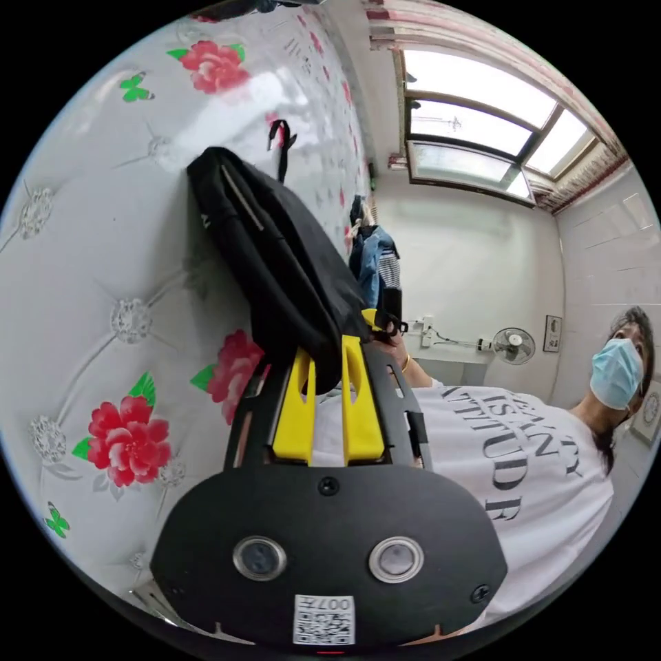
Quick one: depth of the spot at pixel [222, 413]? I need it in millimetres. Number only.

226

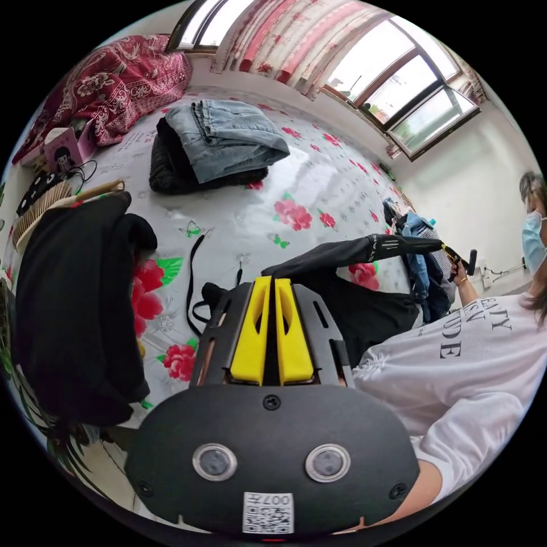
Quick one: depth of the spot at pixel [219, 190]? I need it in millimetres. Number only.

504

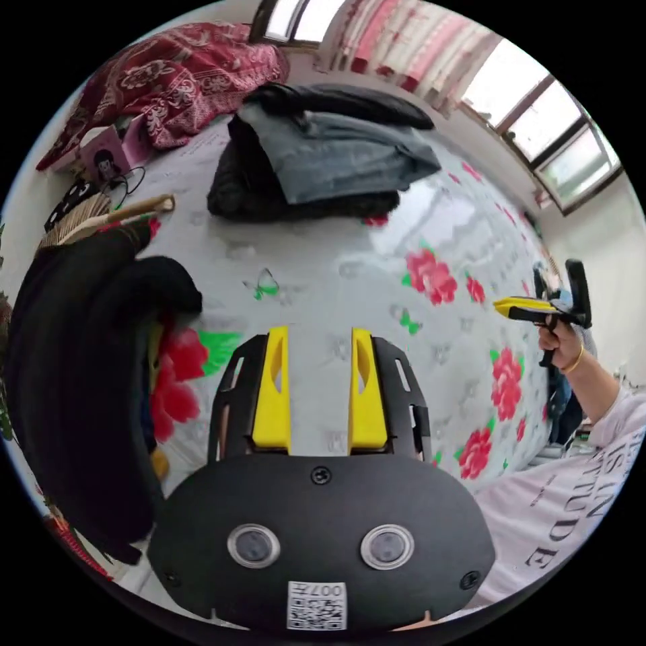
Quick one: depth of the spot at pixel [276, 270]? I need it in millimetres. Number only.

327

